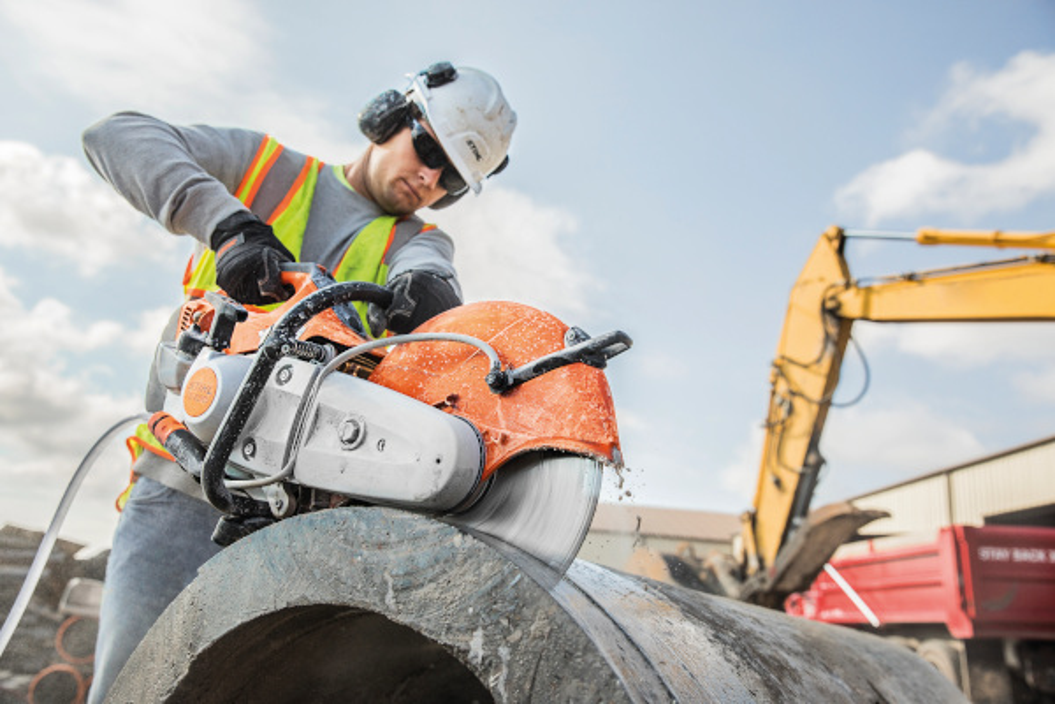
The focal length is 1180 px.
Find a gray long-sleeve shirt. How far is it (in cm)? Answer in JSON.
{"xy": [211, 183], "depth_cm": 195.2}
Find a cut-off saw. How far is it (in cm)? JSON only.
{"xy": [392, 412], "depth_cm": 154.2}
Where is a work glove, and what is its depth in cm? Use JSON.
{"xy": [250, 259], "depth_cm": 182.5}
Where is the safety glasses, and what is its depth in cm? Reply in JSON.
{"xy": [435, 157], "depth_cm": 229.2}
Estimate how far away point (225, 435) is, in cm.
162.7
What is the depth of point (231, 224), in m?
1.887
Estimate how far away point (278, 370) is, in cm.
164.0
